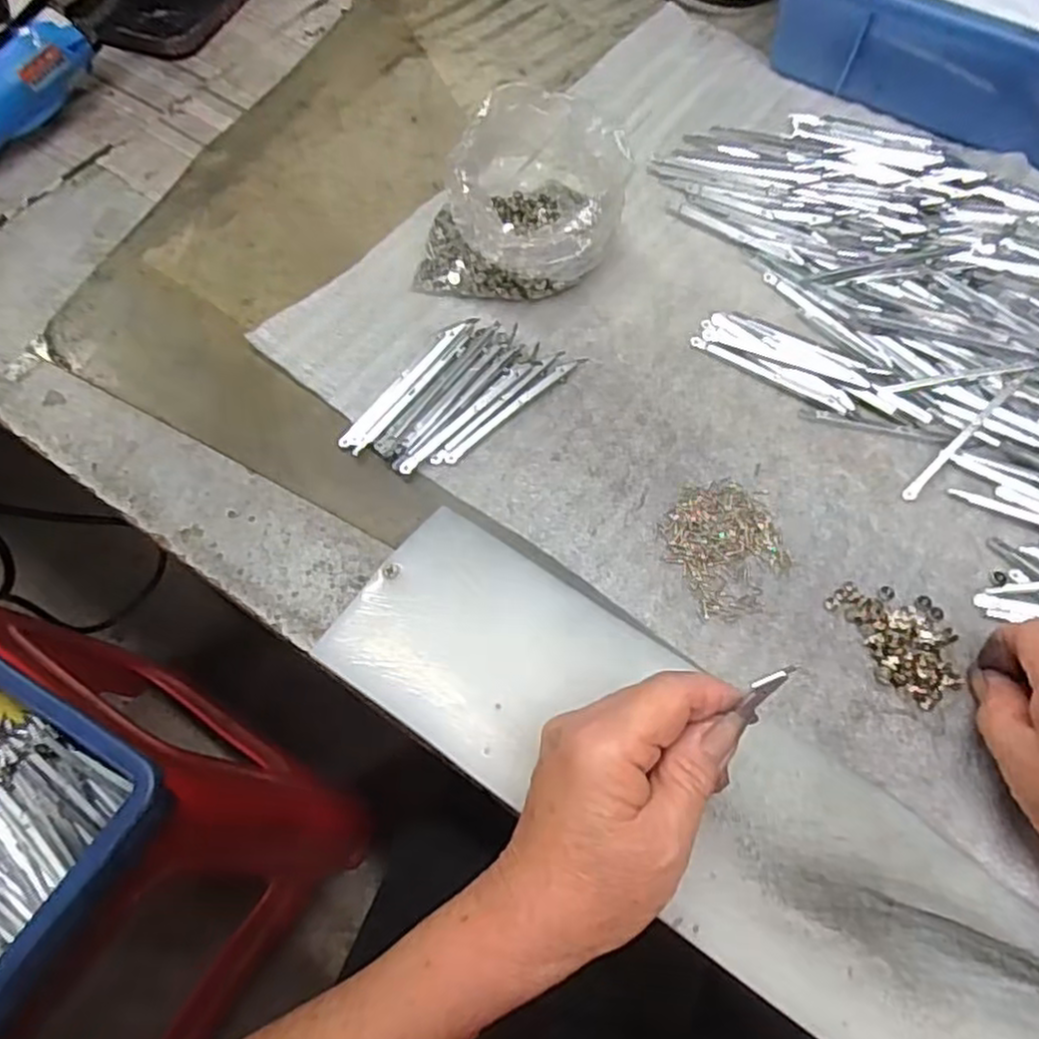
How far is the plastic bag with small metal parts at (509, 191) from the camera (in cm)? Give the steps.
Edge pixels: (565, 93), (500, 300)
Real size ≈ 12.0 cm
Apparent size = √((565 − 500)² + (300 − 93)²) = 217 px
Focal length ≈ 740 px
Distance from the camera = focal length × real size / apparent size = 740 × 12.0 / 217 = 40.9 cm
